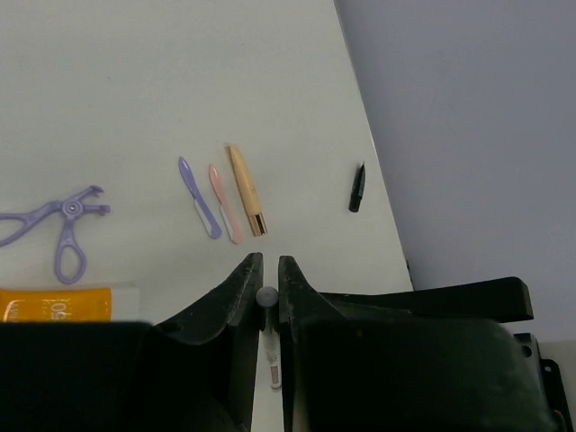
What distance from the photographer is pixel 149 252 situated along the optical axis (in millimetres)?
371

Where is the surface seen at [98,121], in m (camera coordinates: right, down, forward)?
(-0.188, -0.101, 0.352)

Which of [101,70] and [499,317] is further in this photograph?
[101,70]

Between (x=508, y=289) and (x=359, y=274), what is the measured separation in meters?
0.442

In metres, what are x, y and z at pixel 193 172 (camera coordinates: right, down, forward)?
(-0.108, -0.059, 0.420)

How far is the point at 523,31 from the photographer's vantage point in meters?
0.544

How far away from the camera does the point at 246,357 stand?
105 millimetres

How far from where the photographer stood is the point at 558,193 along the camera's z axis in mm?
569

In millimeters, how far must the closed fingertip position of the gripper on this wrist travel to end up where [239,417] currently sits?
67

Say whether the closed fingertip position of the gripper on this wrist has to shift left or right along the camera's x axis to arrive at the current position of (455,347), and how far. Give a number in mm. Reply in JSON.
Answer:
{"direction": "right", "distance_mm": 21}

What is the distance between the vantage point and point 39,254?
304 millimetres

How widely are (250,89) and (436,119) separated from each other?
1.243 feet

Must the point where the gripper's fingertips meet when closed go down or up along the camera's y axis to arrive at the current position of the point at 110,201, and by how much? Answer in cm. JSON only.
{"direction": "up", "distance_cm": 3.7}

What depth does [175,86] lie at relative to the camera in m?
0.417

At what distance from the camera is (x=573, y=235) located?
57.2 cm

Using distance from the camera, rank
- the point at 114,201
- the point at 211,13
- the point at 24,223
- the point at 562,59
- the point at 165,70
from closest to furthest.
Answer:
1. the point at 24,223
2. the point at 114,201
3. the point at 165,70
4. the point at 211,13
5. the point at 562,59

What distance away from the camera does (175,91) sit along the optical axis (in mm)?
417

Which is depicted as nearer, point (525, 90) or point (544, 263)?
point (525, 90)

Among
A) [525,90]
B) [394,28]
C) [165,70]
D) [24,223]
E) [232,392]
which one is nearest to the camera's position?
[232,392]

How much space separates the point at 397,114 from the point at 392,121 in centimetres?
1.7

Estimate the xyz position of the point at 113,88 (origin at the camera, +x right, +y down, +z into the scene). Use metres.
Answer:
(-0.180, -0.140, 0.367)

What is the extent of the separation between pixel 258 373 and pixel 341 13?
71.0 centimetres

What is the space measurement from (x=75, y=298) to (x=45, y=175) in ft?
0.374

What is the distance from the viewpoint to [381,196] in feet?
2.303

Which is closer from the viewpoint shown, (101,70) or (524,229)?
(101,70)

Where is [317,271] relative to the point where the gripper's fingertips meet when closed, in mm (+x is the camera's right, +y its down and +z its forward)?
(56, 60, 395)

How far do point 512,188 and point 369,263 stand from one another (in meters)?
0.282
